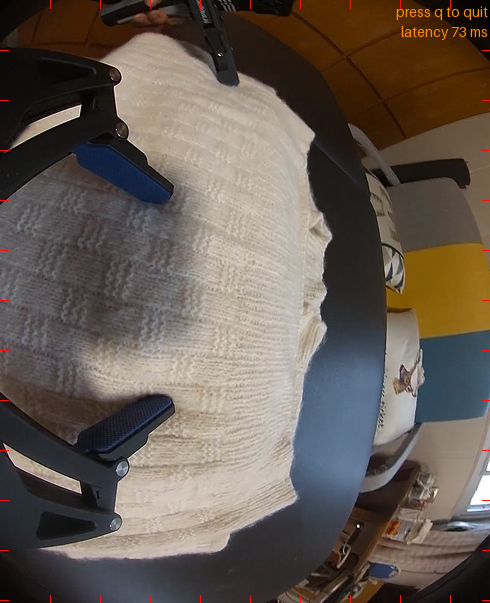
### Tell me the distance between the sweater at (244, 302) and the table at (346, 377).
Just about 8.4 in.

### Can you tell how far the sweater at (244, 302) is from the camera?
Roughly 5.5 in from the viewpoint.

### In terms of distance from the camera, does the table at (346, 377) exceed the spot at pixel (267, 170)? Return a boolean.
true

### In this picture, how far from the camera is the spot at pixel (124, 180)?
It's about 3.2 in away.

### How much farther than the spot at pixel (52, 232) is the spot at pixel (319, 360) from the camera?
I'd say 6.0 in.

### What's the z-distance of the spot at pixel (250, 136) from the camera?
Estimated at 6.3 in.

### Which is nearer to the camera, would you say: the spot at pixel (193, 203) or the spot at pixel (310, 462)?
the spot at pixel (193, 203)

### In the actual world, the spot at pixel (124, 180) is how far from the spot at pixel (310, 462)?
Approximately 12.0 in.

